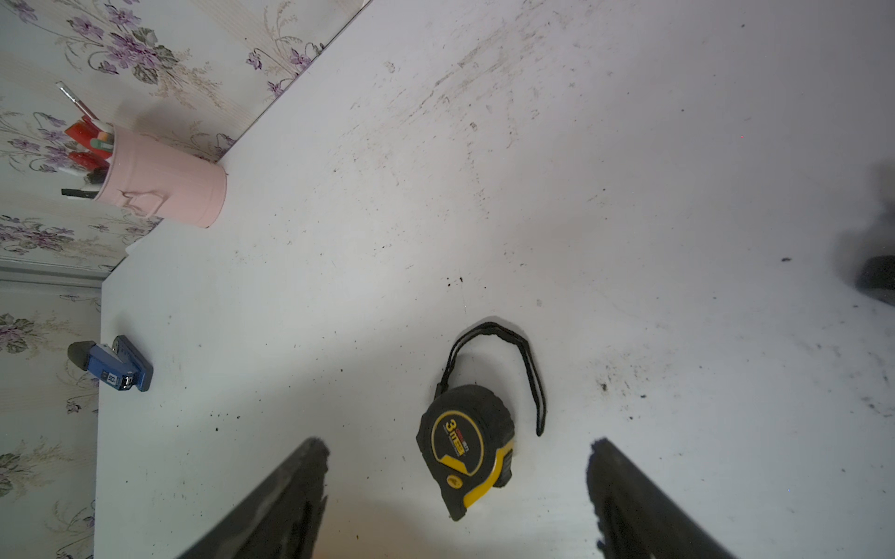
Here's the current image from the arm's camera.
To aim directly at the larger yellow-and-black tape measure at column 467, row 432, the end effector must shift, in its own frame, down.
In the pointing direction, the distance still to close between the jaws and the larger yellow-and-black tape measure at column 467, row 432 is 3.0 inches.
